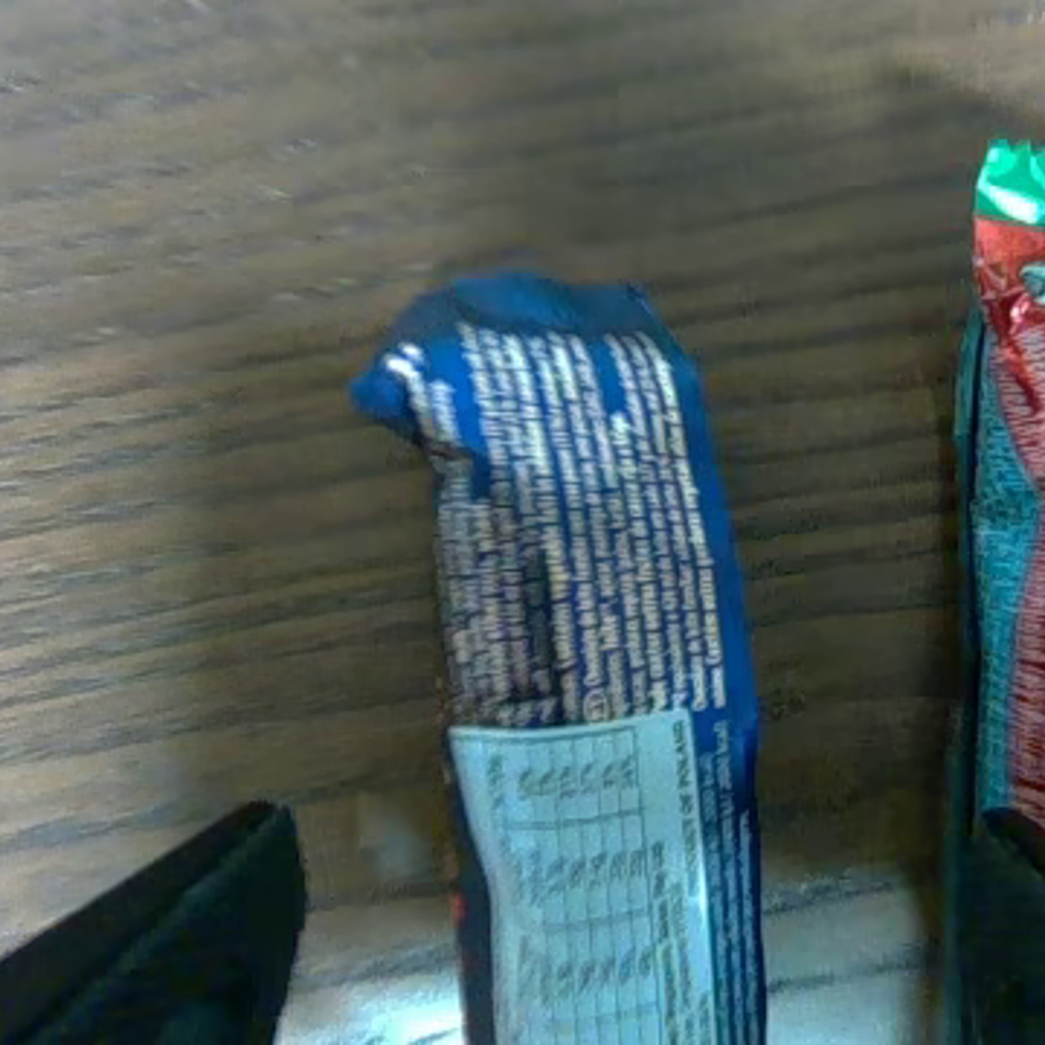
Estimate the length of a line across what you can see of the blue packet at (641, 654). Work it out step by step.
Actual size ≈ 2.7 cm
Endpoints: (447, 690), (747, 636)
Size in pixels = √((747 − 447)² + (690 − 636)²) = 305 px
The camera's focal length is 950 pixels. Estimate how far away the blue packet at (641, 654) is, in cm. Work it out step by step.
Depth = focal length × actual size ÷ size in pixels = 950 × 2.7 ÷ 305 = 8.4 cm
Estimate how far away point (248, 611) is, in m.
0.107
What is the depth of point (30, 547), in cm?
10.7
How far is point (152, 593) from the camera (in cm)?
10.7
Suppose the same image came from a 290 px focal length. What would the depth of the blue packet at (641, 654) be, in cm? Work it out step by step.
Depth = focal length × actual size ÷ size in pixels = 290 × 2.7 ÷ 305 = 2.6 cm
